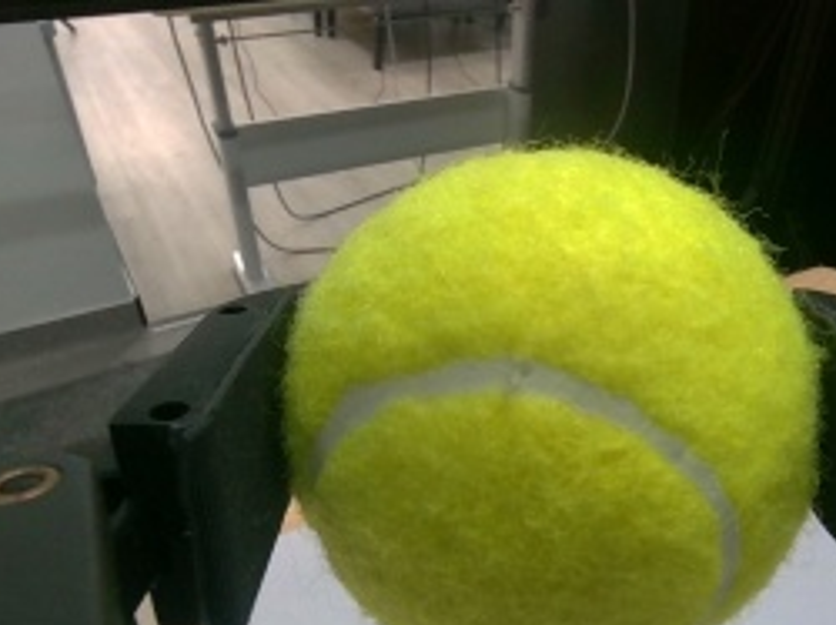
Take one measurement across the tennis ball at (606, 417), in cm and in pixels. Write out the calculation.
Physical size ≈ 6.7 cm
Edge pixels: (285, 417), (817, 417)
Apparent size = 817 - 285 = 532 px
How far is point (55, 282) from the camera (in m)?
1.54
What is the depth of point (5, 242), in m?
1.45
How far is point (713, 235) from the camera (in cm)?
8.6
